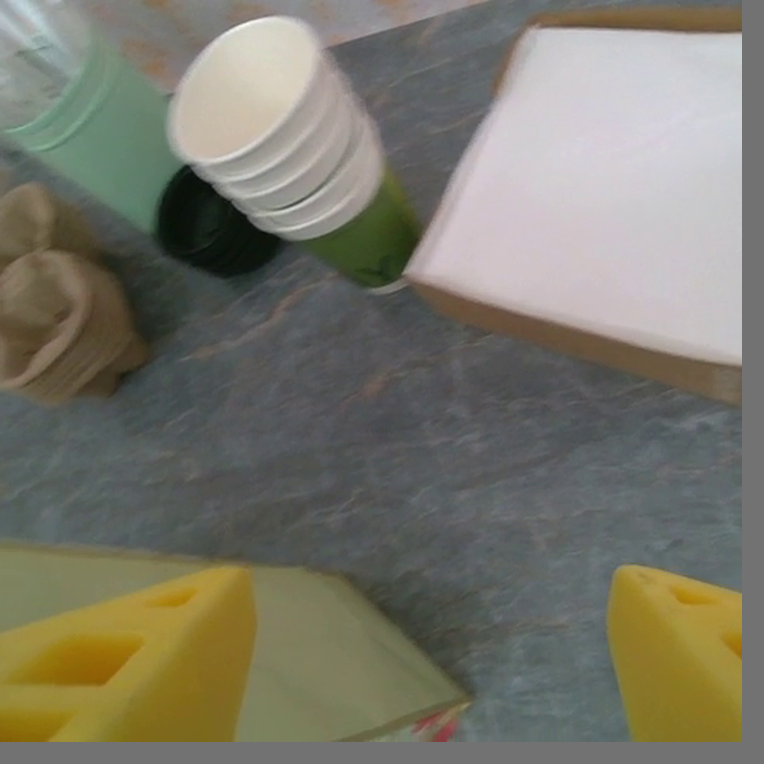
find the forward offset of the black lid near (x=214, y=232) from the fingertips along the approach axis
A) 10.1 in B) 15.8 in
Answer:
B)
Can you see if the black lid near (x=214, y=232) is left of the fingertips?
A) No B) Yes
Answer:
B)
